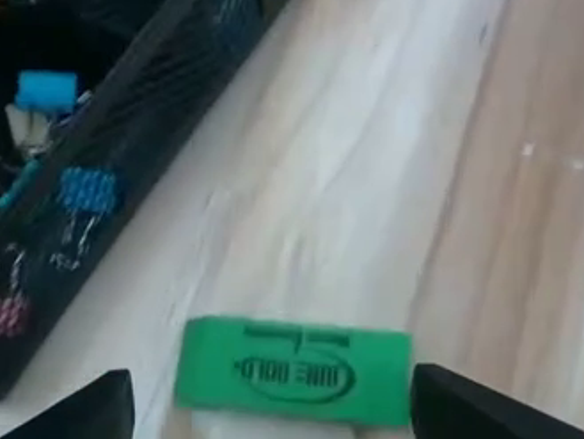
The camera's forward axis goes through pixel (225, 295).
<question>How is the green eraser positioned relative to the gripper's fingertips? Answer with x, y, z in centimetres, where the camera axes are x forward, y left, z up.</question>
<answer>1.2, -1.1, 0.3</answer>
